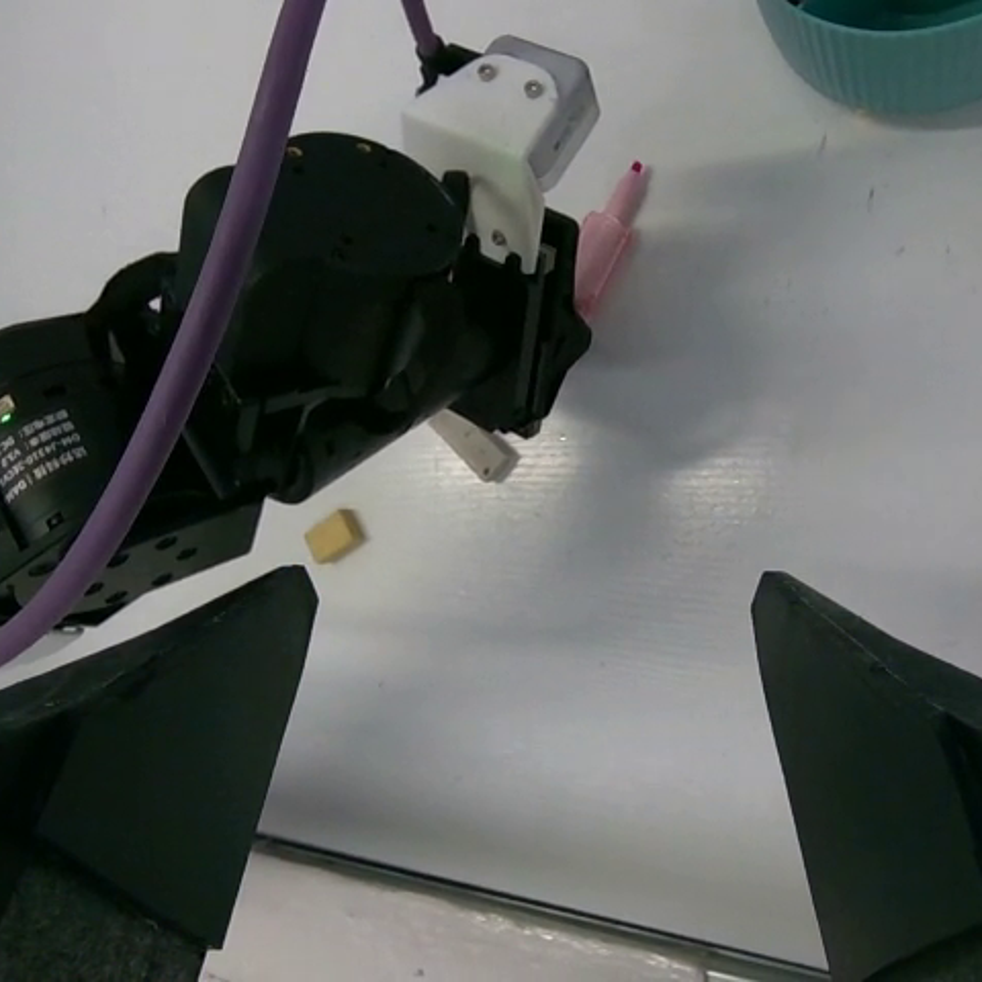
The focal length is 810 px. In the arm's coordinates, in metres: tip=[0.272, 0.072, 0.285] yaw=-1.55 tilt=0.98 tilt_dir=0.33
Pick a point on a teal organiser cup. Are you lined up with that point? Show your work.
Teal organiser cup: at (880, 56)
Where the gripper would land, going straight down: (782, 545)
Error right in the picture ≈ 0.054 m
Error up in the picture ≈ 0.188 m
Picture right, in the arm's axes = (cos(yaw), sin(yaw)) = (cos(-1.55), sin(-1.55)) = (0.021, -1.000)
Picture up, in the arm's axes = (-sin(yaw), cos(yaw)) = (1.000, 0.021)
Move = error right × picture right + error up × picture up = 0.054 × (0.021, -1.000) + 0.188 × (1.000, 0.021) = (0.189, -0.050) m
New position = tip + move = (0.272, 0.072) + (0.189, -0.050) = (0.461, 0.022) m
Length of the move = √(0.189² + (-0.050)²) = 0.196 m
Lined up (within 0.02 m)? 0.196 ≥ 0.02, so no
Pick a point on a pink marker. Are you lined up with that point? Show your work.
Pink marker: at (608, 230)
Where the gripper would land, going straight down: (782, 545)
Error right in the picture ≈ -0.084 m
Error up in the picture ≈ 0.164 m
Picture right, in the arm's axes = (cos(yaw), sin(yaw)) = (cos(-1.55), sin(-1.55)) = (0.021, -1.000)
Picture up, in the arm's axes = (-sin(yaw), cos(yaw)) = (1.000, 0.021)
Move = error right × picture right + error up × picture up = -0.084 × (0.021, -1.000) + 0.164 × (1.000, 0.021) = (0.162, 0.087) m
New position = tip + move = (0.272, 0.072) + (0.162, 0.087) = (0.434, 0.159) m
Length of the move = √(0.162² + 0.087²) = 0.184 m
Lined up (within 0.02 m)? 0.184 ≥ 0.02, so no
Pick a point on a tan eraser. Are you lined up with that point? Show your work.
Tan eraser: at (340, 532)
Where the gripper would land, going straight down: (782, 545)
Error right in the picture ≈ -0.260 m
Error up in the picture ≈ 0.004 m
Picture right, in the arm's axes = (cos(yaw), sin(yaw)) = (cos(-1.55), sin(-1.55)) = (0.021, -1.000)
Picture up, in the arm's axes = (-sin(yaw), cos(yaw)) = (1.000, 0.021)
Move = error right × picture right + error up × picture up = -0.260 × (0.021, -1.000) + 0.004 × (1.000, 0.021) = (-0.001, 0.260) m
New position = tip + move = (0.272, 0.072) + (-0.001, 0.260) = (0.271, 0.332) m
Length of the move = √((-0.001)² + 0.260²) = 0.260 m
Lined up (within 0.02 m)? 0.260 ≥ 0.02, so no
